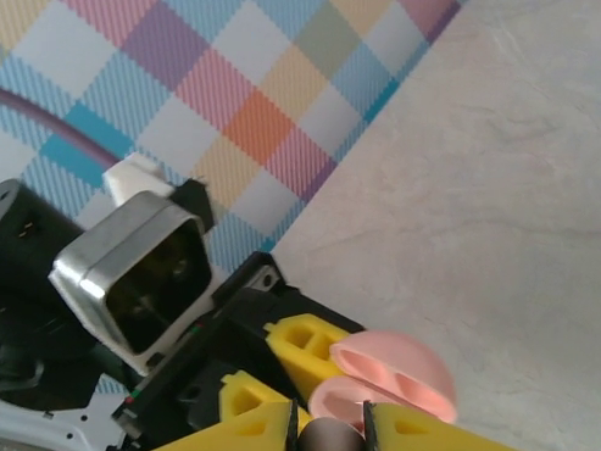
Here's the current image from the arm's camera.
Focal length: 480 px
### From the surface at 576,96, how far is the surface at 410,419? I need it in cm. Round it. Write numbers in words.
Fifty-two centimetres

### From the surface at 558,288, how far is the surface at 67,68? I need it in cm. Round it. Write numbers in words.
Sixty-three centimetres

### From the surface at 73,340, how far is the surface at 356,110? I need it in cm. Round it. Write numbers in words.
Sixty-six centimetres

### Depth reading at the surface at 67,68? I need it in cm. Round it. Write numbers in words.
Sixty-four centimetres

### What is the distance between the camera and the surface at 410,419? I need it in cm. Round it. Write numbers in words.
Eight centimetres

### I'd like to know which is nearer the camera: the surface at 73,340 or the surface at 356,110.
The surface at 73,340

### camera to the surface at 576,96 distance pls
I need it in cm. Round it. Write numbers in words.
Forty-nine centimetres

### Who's farther from the camera here, the surface at 558,288 or the surface at 166,369?
The surface at 558,288

